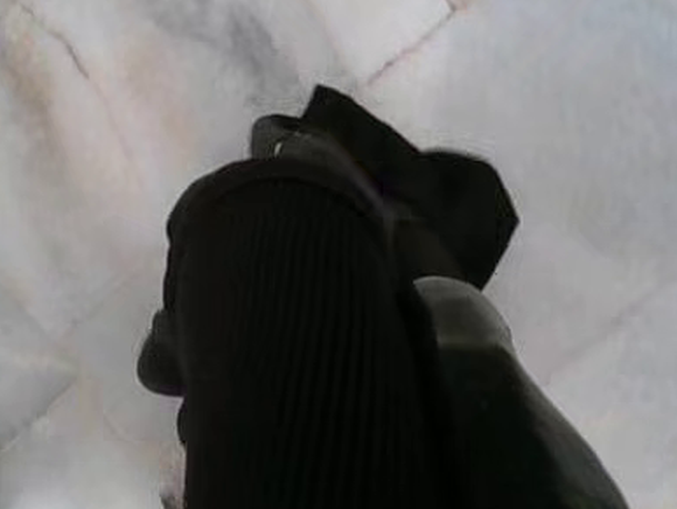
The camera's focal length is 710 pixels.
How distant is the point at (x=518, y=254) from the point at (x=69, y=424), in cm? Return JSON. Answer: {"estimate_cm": 44.8}
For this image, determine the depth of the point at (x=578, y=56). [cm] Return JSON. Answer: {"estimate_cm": 69.3}
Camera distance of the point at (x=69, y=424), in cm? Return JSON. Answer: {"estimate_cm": 63.4}
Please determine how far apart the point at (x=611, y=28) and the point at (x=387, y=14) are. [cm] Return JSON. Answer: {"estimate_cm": 21.0}
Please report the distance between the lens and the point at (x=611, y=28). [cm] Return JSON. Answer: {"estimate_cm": 69.8}
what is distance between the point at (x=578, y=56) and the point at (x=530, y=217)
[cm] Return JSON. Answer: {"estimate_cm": 15.6}
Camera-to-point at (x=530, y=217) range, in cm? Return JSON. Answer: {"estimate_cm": 68.3}
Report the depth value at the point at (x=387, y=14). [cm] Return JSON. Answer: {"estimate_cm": 67.5}
